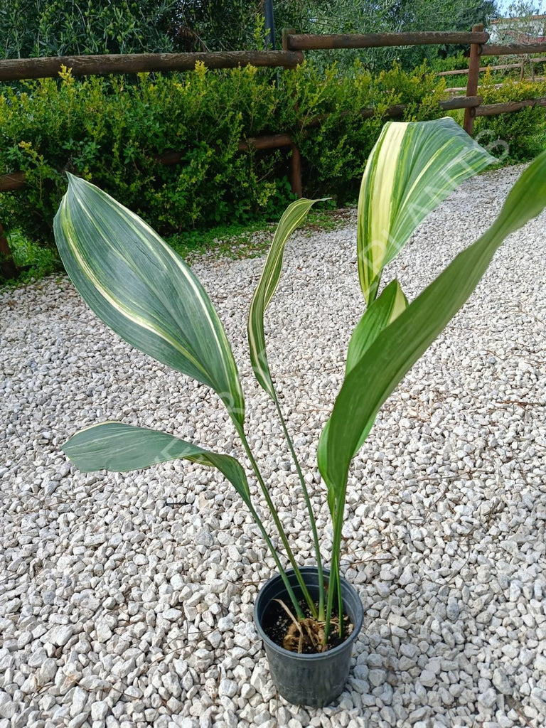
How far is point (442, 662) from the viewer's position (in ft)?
3.64

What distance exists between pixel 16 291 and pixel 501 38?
10.5 m

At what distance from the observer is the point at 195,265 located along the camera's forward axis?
3.21 meters

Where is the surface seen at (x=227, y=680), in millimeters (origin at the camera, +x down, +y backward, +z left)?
(627, -1092, 91)

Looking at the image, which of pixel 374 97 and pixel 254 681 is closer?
pixel 254 681

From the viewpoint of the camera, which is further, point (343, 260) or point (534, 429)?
point (343, 260)

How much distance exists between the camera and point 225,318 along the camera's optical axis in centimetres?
264

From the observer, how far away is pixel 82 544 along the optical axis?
1.45 m

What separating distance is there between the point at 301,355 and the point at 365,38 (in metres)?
2.92

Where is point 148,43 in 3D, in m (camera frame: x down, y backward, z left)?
(-3.33, -5.72, 1.29)

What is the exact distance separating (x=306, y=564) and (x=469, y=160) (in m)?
0.99

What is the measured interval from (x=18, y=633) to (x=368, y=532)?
0.86 metres

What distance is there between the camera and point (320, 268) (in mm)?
3148

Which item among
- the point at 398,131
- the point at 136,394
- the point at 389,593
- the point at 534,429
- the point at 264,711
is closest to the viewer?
the point at 398,131

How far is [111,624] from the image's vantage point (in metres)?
1.23

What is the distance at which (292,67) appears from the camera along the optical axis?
3.67m

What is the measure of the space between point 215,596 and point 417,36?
4478 millimetres

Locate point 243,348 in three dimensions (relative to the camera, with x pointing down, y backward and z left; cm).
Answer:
(-7, -240, 13)

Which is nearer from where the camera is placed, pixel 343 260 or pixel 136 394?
pixel 136 394

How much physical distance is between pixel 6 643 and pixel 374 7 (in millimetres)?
9022

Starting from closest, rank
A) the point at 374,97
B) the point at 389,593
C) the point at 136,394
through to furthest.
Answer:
the point at 389,593, the point at 136,394, the point at 374,97

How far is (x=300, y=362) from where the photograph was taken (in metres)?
2.28

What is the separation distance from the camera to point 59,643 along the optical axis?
47.0 inches
